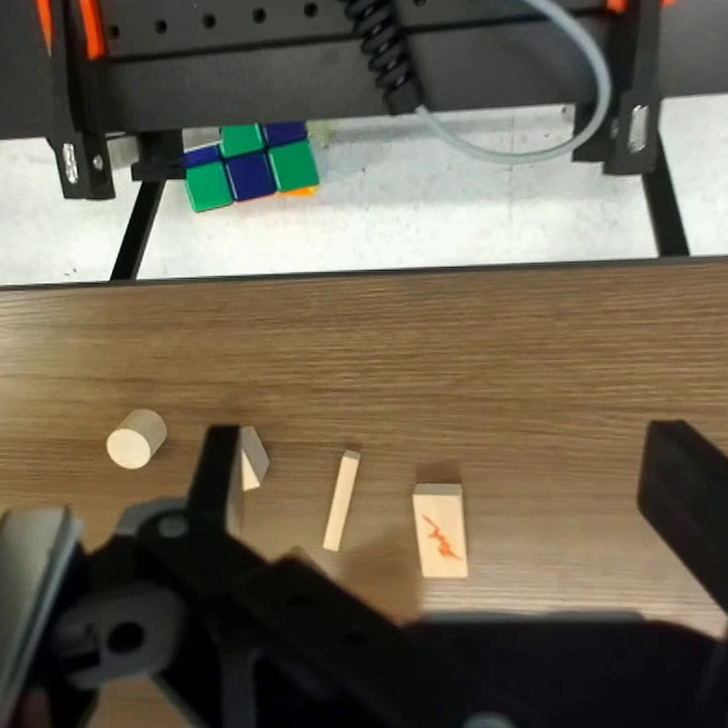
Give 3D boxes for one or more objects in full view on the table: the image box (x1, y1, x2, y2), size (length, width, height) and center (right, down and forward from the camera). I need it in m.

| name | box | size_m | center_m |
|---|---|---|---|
| wooden block with red marking | [413, 483, 468, 578] | [0.057, 0.029, 0.023] | [0.048, 0.100, 0.465] |
| wooden cylinder | [107, 408, 167, 469] | [0.029, 0.027, 0.032] | [-0.142, 0.045, 0.467] |

